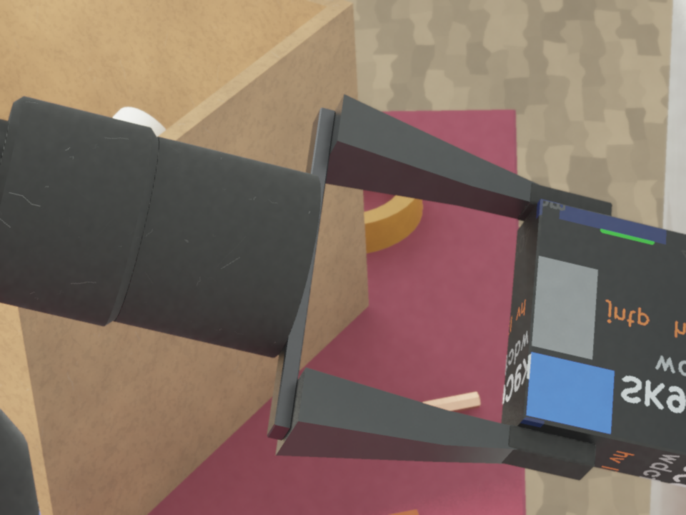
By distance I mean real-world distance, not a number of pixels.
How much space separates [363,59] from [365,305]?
1758 mm

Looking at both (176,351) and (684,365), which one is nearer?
(684,365)

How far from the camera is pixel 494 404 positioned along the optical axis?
131.6 cm

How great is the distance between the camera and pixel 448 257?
1.439 m

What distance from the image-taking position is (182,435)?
4.130 ft

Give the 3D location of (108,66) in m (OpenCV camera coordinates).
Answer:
(-0.150, -0.123, 1.409)

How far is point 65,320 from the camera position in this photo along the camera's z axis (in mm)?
1128

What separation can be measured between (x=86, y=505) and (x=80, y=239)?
0.485 m

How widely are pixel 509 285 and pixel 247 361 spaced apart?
0.205 meters

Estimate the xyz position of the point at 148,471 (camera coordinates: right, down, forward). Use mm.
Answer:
(-109, 120, 1240)

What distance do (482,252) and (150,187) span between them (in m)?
0.717

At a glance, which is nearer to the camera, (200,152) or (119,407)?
(200,152)

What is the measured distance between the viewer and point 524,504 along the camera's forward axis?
124.5 cm

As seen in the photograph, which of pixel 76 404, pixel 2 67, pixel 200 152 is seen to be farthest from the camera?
pixel 2 67

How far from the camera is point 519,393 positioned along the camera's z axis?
777mm

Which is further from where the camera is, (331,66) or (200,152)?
(331,66)

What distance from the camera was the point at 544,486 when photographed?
2.382 m

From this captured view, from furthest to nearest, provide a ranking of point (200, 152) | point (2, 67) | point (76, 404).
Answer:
point (2, 67) → point (76, 404) → point (200, 152)

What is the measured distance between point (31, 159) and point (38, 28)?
2.338ft

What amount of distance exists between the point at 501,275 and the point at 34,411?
1.299 ft

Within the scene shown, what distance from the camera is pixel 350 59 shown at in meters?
1.289

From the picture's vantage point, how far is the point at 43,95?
1463mm

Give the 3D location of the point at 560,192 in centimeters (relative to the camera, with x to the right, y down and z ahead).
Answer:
(8.1, -2.4, 81.9)
